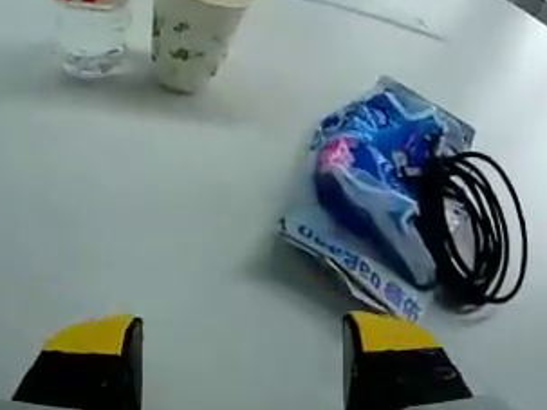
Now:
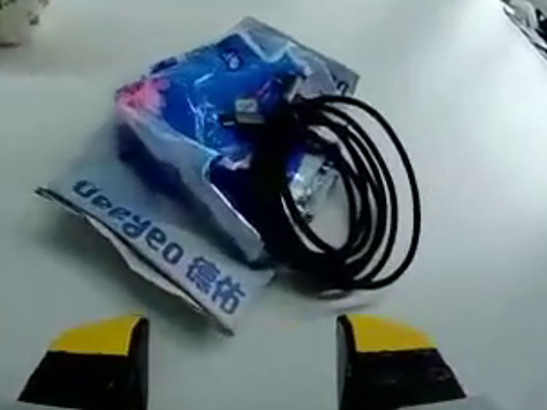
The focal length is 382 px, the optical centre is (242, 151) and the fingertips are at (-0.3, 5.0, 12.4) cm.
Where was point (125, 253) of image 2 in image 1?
[348, 282]
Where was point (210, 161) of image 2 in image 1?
[411, 209]
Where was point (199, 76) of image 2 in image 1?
[368, 133]
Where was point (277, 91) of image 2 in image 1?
[425, 147]
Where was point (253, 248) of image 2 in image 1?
[425, 274]
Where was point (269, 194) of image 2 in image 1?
[436, 232]
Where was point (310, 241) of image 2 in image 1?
[460, 268]
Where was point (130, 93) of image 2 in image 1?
[333, 150]
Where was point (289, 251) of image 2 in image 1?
[445, 276]
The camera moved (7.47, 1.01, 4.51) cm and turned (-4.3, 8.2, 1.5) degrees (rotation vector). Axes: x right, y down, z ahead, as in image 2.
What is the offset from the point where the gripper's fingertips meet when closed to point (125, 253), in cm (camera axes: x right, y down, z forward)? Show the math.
Match in image 1: (348, 282)
Lens distortion: too large to triangulate
Estimated depth: about 14.6 cm
Right of the camera: about -4.8 cm
Down from the camera: about 4.1 cm
Offset = (right, down, depth) - fingertips = (-4.8, 4.1, 14.6) - (-0.3, 5.0, 12.4) = (-4.5, -0.9, 2.2) cm
Would closing now pinch that exact spot? no
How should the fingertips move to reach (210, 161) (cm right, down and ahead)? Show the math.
Match in image 1: (411, 209)
Lens distortion: too large to triangulate
Estimated depth: about 16.1 cm
Right of the camera = (x - centre x) * depth / focal length = (210 - 242) * 16.1 / 382 = -1.3 cm
Down from the camera = (y - centre y) * depth / focal length = (161 - 151) * 16.1 / 382 = 0.4 cm
Offset = (right, down, depth) - fingertips = (-1.3, 0.4, 16.1) - (-0.3, 5.0, 12.4) = (-1.0, -4.6, 3.7) cm
Would closing now pinch that exact spot? no
